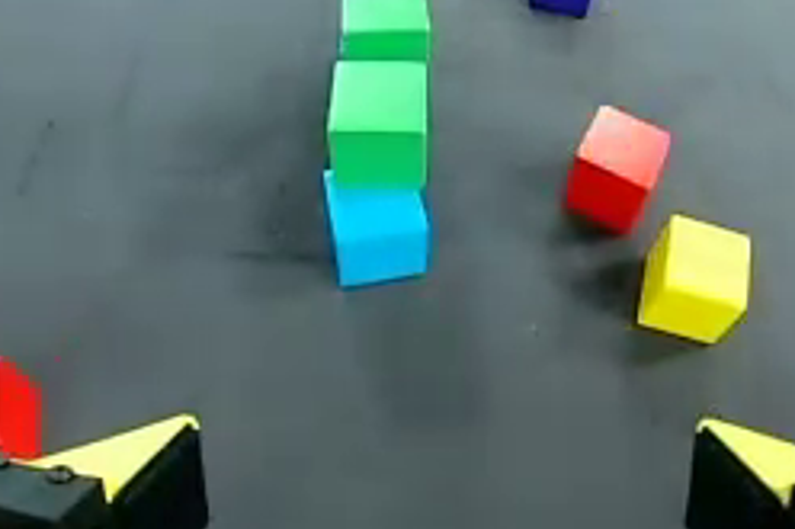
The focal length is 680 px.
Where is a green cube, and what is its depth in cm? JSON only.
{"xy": [373, 97], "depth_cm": 20.8}
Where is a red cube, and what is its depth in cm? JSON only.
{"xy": [623, 152], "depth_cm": 24.0}
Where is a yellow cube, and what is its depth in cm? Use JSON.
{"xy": [694, 283], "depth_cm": 20.9}
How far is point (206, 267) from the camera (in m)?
0.234
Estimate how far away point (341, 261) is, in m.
0.219
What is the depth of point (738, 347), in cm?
22.7
